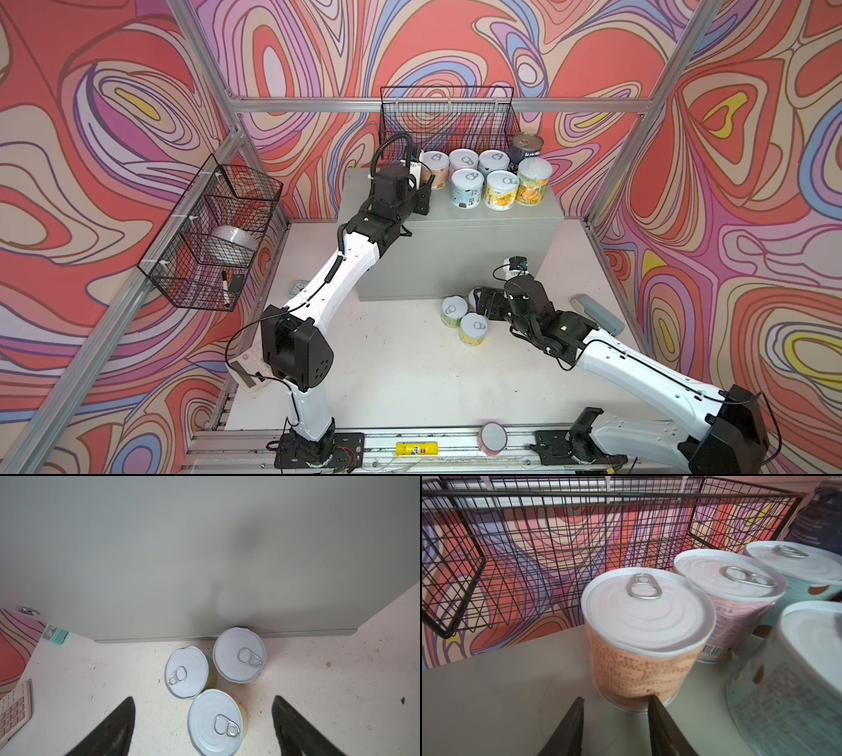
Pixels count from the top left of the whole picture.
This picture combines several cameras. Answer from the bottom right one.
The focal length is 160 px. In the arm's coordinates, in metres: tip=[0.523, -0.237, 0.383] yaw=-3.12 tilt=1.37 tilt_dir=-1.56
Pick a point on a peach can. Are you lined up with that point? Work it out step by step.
Peach can: at (643, 648)
Where the gripper would land, going straight down: (614, 720)
Gap right in the image ≈ 0.011 m
Gap up in the image ≈ 0.004 m
Image right, in the arm's axes = (cos(yaw), sin(yaw)) = (cos(-3.12), sin(-3.12)) = (-1.000, -0.022)
Image up, in the arm's axes = (-sin(yaw), cos(yaw)) = (0.022, -1.000)
Move = gap right × image right + gap up × image up = 0.011 × (-1.000, -0.022) + 0.004 × (0.022, -1.000) = (-0.011, -0.004) m
Target = tip + move = (0.523, -0.237) + (-0.011, -0.004) = (0.512, -0.241) m
Distance to move = √((-0.011)² + (-0.004)²) = 0.012 m
Lined up (within 0.02 m)? 0.012 < 0.02, so yes
